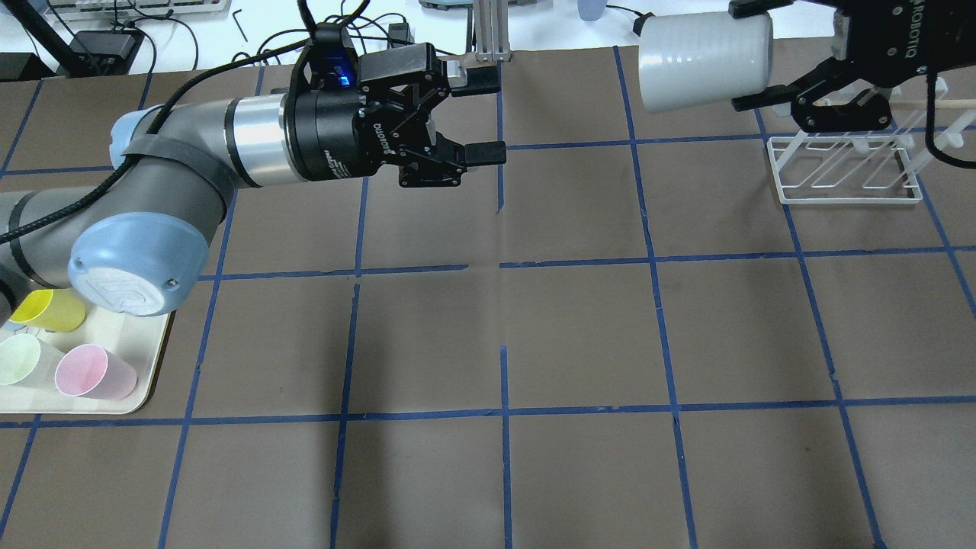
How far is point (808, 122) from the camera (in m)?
0.39
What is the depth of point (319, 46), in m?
0.46
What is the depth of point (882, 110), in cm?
38.6
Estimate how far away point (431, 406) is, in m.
0.79
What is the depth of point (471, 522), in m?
0.72
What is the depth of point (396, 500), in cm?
74.5
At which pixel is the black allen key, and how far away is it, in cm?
(234, 14), 129.0 cm
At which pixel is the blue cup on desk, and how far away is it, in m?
(590, 11), 1.189 m
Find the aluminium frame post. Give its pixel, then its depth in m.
(492, 20), 0.978 m
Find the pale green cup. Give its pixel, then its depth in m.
(33, 362), 0.792 m
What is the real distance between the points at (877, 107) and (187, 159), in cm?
51.0
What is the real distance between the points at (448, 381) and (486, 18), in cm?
65.5
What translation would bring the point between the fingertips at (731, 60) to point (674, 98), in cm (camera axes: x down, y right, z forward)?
2.5, -3.9, 0.9
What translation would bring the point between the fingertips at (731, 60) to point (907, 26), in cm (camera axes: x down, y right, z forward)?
-0.7, 9.8, -4.0
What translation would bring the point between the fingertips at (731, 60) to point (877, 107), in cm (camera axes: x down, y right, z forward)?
3.7, 10.0, -1.0
